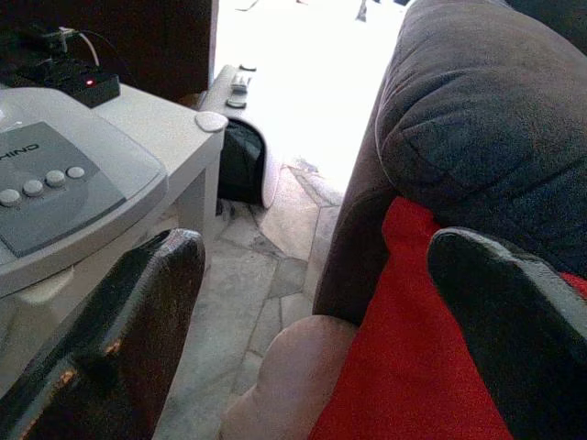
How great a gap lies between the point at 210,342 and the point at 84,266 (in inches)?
16.37

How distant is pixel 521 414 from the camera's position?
6.9 cm

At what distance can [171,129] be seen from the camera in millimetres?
505

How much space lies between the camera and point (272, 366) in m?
0.381

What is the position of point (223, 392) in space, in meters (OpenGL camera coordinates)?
(-0.124, -0.304, -0.631)

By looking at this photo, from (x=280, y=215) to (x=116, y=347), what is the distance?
0.874 m

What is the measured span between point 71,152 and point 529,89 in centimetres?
37.4

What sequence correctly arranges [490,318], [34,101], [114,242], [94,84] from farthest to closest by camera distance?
[94,84], [34,101], [114,242], [490,318]

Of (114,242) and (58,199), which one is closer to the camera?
(58,199)

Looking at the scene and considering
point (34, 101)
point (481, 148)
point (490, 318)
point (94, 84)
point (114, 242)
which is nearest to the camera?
point (490, 318)

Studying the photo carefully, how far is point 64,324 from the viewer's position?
63 mm

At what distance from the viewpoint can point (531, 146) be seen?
0.205m

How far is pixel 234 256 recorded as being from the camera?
2.716ft

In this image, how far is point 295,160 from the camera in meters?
1.092

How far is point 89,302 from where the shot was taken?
2.56 inches

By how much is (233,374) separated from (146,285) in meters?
0.652

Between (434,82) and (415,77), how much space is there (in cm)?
2.2

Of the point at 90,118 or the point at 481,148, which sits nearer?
the point at 481,148

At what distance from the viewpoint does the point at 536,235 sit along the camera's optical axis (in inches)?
8.45

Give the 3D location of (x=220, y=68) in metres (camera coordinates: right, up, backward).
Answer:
(-0.212, 0.420, -1.046)

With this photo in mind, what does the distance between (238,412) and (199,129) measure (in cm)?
36.8

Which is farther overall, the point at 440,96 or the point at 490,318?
the point at 440,96

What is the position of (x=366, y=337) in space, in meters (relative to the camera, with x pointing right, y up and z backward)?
(0.051, -0.087, -0.262)
